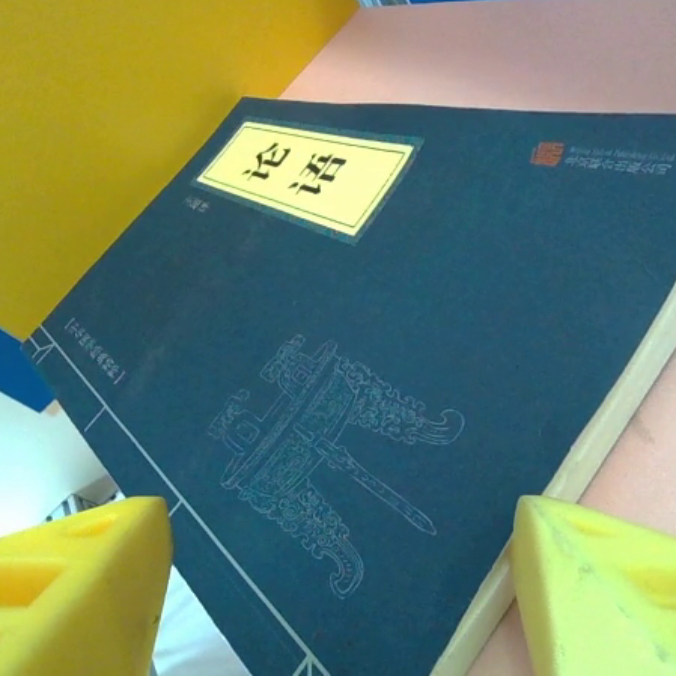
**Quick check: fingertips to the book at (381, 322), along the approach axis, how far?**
Looks like 5.1 centimeters.

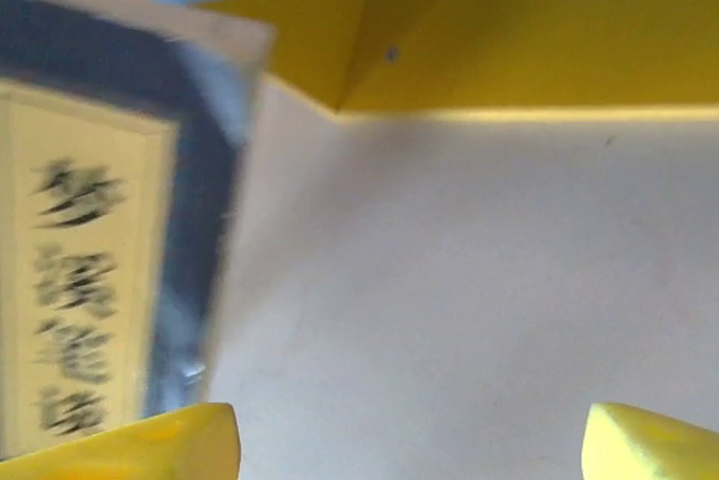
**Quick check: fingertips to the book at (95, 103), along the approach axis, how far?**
Looks like 2.4 centimeters.

